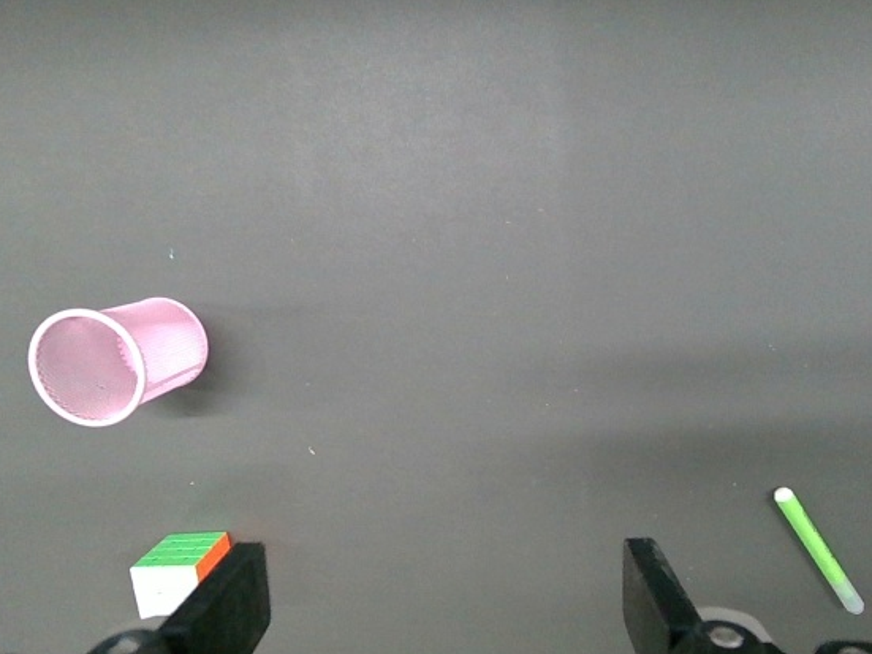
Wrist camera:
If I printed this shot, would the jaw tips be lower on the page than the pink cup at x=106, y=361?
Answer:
yes
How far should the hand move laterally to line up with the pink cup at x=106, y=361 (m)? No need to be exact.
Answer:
0.30 m left
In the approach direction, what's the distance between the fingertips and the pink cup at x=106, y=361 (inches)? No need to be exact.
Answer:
13 in
